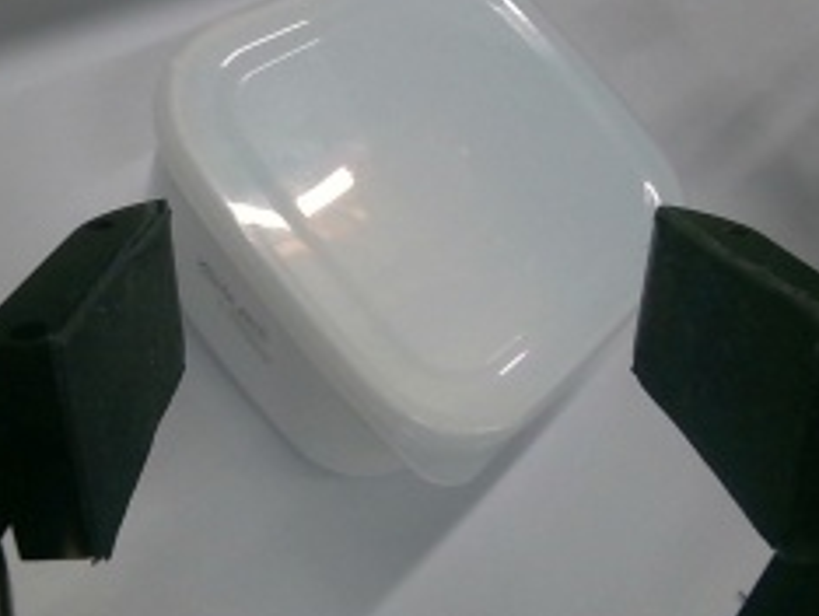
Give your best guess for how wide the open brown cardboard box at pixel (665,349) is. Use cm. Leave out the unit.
Not in this picture.
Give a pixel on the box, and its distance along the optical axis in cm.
(414,187), 17.3cm
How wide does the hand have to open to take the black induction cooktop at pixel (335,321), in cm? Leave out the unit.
No black induction cooktop in view.
